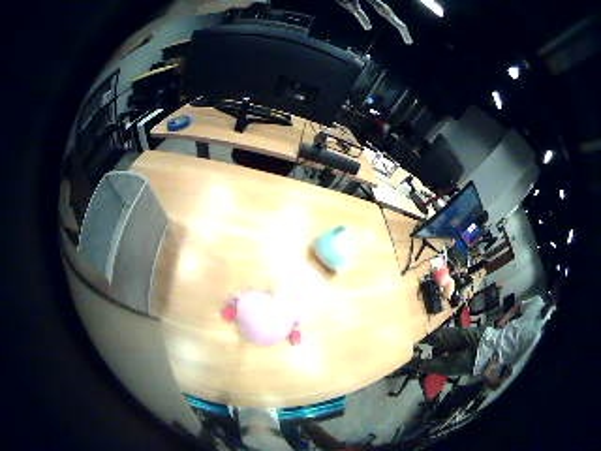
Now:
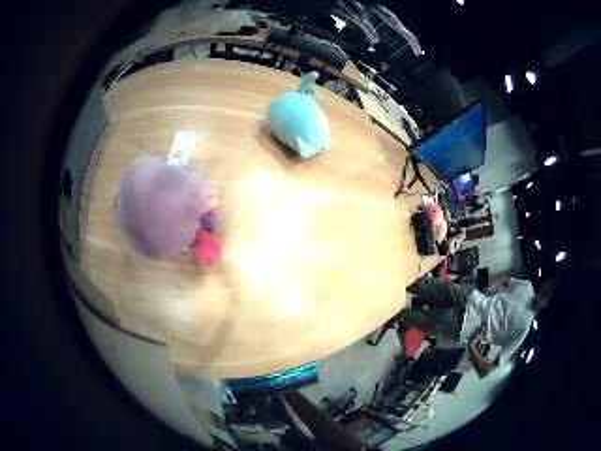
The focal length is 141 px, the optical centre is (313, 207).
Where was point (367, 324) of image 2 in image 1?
[383, 369]
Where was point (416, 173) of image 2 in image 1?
[423, 242]
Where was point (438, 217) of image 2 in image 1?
[445, 278]
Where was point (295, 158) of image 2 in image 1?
[334, 274]
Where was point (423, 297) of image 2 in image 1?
[440, 346]
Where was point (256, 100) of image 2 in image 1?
[300, 223]
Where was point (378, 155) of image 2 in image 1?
[388, 245]
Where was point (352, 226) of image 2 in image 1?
[369, 310]
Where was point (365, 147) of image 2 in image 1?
[378, 243]
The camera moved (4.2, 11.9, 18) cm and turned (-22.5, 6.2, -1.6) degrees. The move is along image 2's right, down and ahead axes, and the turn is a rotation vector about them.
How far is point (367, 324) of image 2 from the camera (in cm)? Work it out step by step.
Match in image 1: (383, 369)
Lens distortion: too large to triangulate
Depth ≈ 25.2 cm
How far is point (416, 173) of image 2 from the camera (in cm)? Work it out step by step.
Match in image 1: (423, 242)
Lens distortion: too large to triangulate
Depth ≈ 71.6 cm
